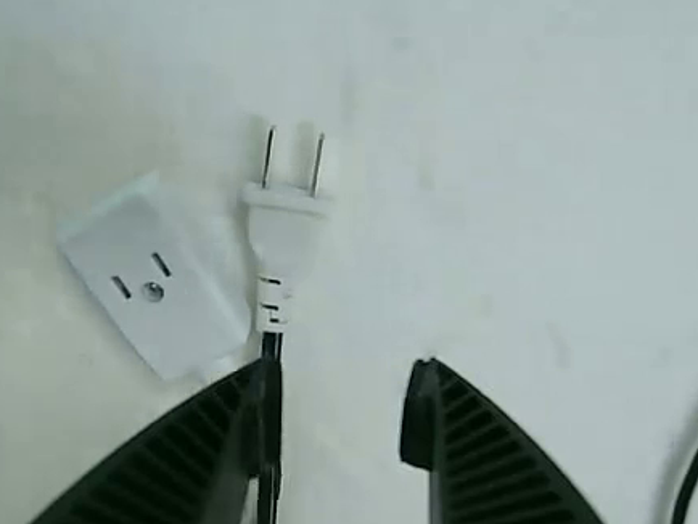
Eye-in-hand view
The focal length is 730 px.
Along the camera's viewing axis, pixel (381, 45) is 182 millimetres out.
The camera sees pixel (679, 511) at a depth of 221 millimetres.
The distance between the lens and pixel (414, 163) is 191 millimetres.
The range from the camera to pixel (205, 68) is 183 millimetres.
The camera sees pixel (287, 339) at a depth of 205 millimetres.
Pixel (436, 12) appears at a camera distance of 180 millimetres.
